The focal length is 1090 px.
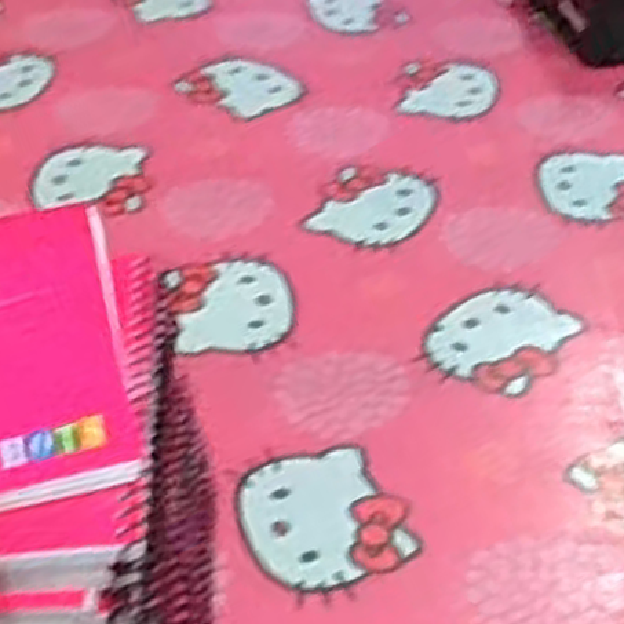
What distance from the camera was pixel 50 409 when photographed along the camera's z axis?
34.3 centimetres

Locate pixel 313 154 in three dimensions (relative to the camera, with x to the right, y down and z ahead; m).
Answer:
(0.002, -0.103, 0.724)

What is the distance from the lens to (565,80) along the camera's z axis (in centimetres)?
79.4

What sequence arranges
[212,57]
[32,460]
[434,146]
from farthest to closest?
[212,57]
[434,146]
[32,460]

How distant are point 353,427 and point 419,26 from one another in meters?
0.425

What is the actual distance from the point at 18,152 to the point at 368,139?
22.9 centimetres

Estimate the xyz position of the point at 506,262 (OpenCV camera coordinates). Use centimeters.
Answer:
(11.5, -2.9, 63.5)

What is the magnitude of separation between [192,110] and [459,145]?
0.616 feet

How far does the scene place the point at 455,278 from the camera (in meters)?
0.627

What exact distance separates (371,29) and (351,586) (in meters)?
0.517

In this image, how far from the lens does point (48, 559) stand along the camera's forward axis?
31.0cm

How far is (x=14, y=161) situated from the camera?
0.735 meters

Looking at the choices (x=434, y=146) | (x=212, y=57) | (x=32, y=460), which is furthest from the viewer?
(x=212, y=57)

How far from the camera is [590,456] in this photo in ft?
1.698

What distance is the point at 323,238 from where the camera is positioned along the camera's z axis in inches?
25.92

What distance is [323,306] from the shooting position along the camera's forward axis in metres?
0.608

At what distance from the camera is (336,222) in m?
0.670

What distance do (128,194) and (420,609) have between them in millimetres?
348

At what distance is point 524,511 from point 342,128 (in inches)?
13.46

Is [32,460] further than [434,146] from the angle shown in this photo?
No

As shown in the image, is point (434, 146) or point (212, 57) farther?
point (212, 57)

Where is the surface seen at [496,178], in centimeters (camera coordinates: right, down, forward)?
(12.0, -8.6, 70.1)
